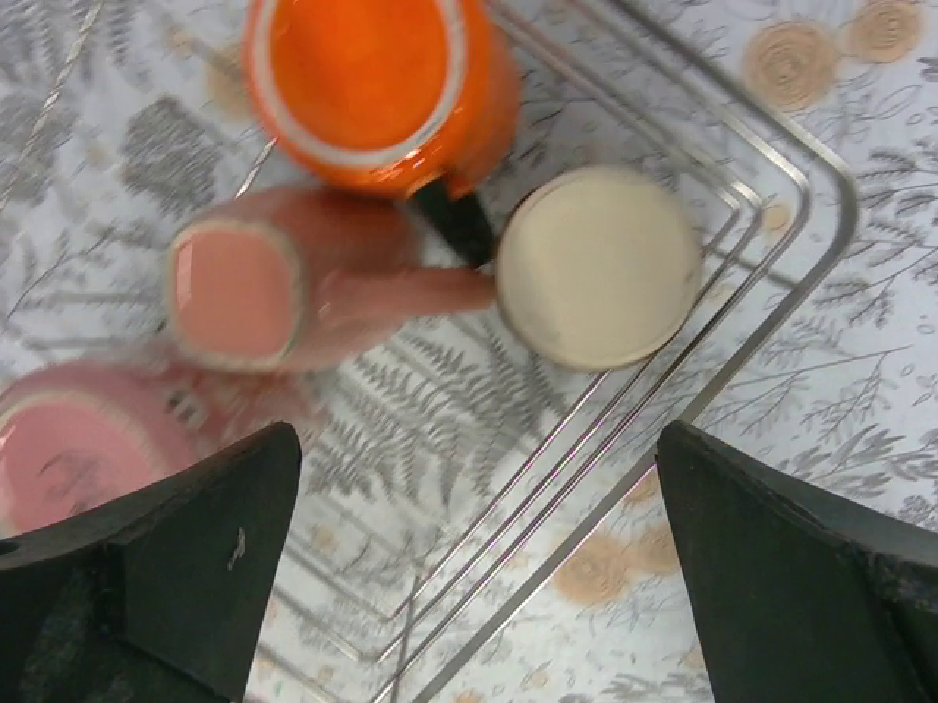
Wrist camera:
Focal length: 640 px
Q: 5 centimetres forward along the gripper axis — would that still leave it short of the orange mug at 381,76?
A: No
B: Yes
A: B: Yes
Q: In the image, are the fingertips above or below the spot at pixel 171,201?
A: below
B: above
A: A: below
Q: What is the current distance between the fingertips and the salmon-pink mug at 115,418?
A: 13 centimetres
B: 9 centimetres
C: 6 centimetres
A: A: 13 centimetres
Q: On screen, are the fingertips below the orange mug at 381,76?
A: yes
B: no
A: A: yes
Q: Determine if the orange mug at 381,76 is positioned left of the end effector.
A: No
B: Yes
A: B: Yes
